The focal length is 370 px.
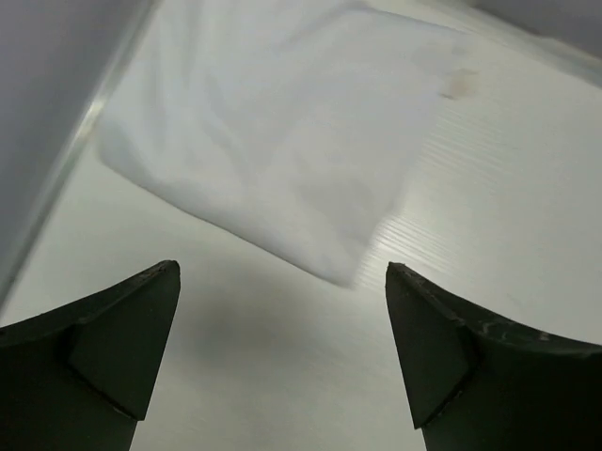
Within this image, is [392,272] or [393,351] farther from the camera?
[393,351]

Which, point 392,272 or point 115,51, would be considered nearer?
point 392,272

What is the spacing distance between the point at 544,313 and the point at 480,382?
30.4 cm

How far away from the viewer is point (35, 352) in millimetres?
69

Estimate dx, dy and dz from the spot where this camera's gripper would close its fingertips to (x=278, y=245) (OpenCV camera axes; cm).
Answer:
(-0.7, -0.3, 16.3)

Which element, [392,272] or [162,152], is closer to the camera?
[392,272]

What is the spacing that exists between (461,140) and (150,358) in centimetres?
30.6

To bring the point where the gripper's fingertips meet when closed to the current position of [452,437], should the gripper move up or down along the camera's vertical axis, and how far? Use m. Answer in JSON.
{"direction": "down", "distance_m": 0.033}

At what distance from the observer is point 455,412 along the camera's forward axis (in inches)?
3.30

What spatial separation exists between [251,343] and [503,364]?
263 mm

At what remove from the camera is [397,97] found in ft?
1.068

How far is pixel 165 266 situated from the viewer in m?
0.137

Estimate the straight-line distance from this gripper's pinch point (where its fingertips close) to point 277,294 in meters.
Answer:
0.165

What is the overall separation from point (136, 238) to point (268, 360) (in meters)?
0.151

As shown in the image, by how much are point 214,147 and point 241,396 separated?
0.211 meters

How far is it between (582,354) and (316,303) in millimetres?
267

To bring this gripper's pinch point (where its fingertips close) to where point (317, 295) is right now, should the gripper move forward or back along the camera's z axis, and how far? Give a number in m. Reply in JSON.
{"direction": "forward", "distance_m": 0.162}

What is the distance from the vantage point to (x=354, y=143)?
32.1 centimetres

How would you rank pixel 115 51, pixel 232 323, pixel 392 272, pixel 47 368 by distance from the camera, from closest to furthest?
pixel 47 368, pixel 392 272, pixel 232 323, pixel 115 51

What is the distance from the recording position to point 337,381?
1.006 feet

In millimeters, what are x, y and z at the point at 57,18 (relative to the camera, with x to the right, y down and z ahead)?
(-197, -176, 305)

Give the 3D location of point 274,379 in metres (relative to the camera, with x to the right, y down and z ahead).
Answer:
(-0.016, 0.125, 0.305)

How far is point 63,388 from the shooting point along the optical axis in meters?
0.077

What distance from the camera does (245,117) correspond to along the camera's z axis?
32.1 centimetres

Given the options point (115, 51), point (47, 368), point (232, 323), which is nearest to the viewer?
point (47, 368)

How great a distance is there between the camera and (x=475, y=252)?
317 millimetres

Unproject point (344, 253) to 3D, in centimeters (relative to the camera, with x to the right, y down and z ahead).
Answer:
(4.3, 2.0, 31.4)
